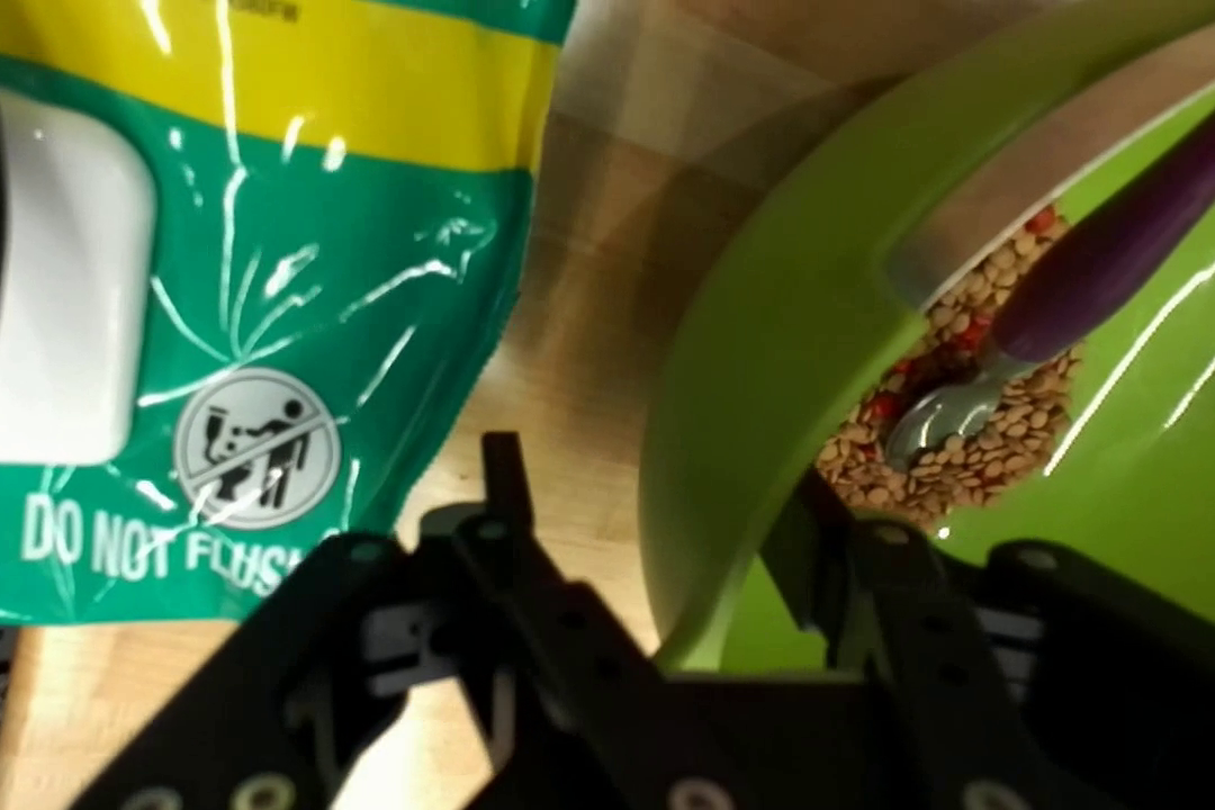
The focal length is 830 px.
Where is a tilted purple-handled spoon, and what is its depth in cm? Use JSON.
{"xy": [1099, 269], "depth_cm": 13.7}
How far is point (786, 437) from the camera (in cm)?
11.7
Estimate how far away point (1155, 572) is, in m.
0.247
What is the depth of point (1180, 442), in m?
0.242
